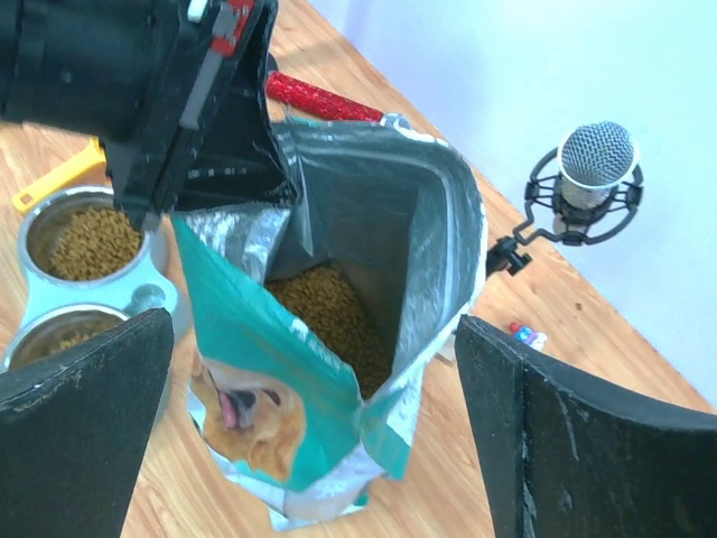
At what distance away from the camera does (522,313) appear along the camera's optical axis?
0.67 m

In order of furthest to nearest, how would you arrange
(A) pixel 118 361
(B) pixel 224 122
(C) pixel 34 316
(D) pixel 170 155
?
(C) pixel 34 316
(B) pixel 224 122
(D) pixel 170 155
(A) pixel 118 361

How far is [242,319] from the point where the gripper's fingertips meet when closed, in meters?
0.06

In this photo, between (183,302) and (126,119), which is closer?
(126,119)

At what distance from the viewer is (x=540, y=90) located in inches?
25.57

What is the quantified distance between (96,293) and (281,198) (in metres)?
0.33

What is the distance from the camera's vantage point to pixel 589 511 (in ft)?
0.24

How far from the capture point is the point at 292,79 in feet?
2.40

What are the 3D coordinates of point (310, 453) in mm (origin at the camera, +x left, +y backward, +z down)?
(24, -236, 91)

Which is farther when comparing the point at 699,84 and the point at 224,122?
the point at 699,84

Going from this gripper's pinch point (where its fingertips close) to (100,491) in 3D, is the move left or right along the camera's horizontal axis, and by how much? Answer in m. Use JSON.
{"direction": "left", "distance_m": 0.041}

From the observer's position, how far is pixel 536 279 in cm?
70.7

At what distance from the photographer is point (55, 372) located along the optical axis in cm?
9.6

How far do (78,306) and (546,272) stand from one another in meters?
0.61

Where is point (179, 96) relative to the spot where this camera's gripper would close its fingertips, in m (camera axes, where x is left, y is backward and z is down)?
(0.043, -0.003, -0.073)

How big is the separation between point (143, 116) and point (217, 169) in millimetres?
58

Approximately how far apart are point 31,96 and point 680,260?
2.274 ft

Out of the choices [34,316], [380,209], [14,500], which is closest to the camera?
[14,500]

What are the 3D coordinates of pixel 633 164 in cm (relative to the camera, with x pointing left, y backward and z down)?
(-19.6, -35.1, -7.5)

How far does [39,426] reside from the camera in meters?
0.08

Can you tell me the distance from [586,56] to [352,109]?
0.32 meters

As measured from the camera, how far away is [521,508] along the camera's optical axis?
0.329ft

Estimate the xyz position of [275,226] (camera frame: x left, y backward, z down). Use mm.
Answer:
(47, -267, -23)

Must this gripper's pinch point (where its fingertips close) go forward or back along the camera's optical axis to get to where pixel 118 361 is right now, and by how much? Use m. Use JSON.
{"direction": "back", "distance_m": 0.039}

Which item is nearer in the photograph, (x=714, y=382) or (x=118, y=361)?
(x=118, y=361)

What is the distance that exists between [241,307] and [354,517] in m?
0.38

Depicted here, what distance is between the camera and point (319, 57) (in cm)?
82.8
